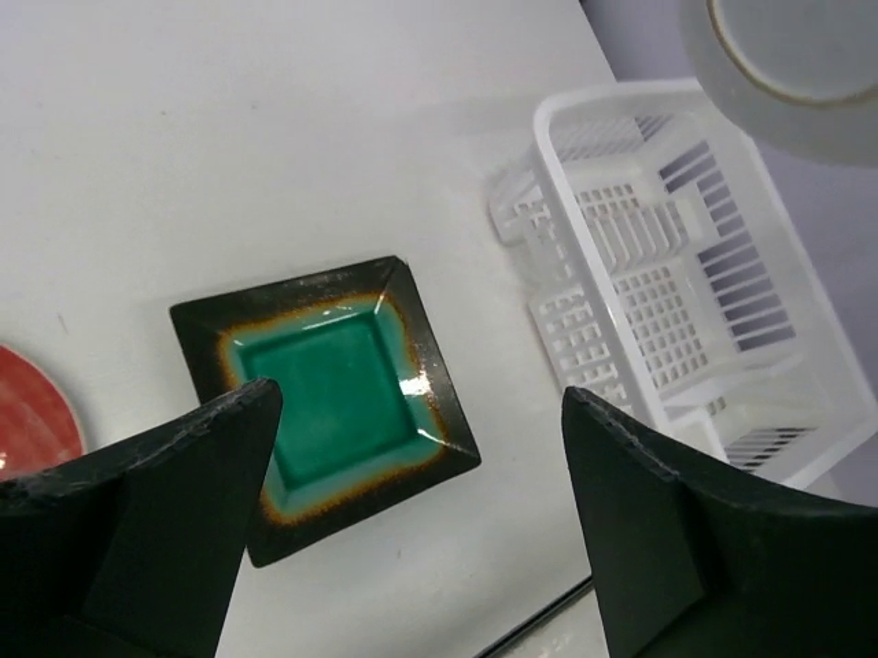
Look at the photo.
Give me the side offset to the teal plate at (373, 432), measured from the fingertips. Best guess: 5.1 centimeters left.
How far should the end effector advance along its axis to be level with the teal plate at (373, 432)? 14.5 centimeters along the approach axis.
Which way is the red plate at (41, 437) from the fingertips, left or right, and how far? Maybe 26.6 centimeters left.
How far must I push the gripper forward so the fingertips line up with the red plate at (41, 437)? Estimated 9.2 centimeters.
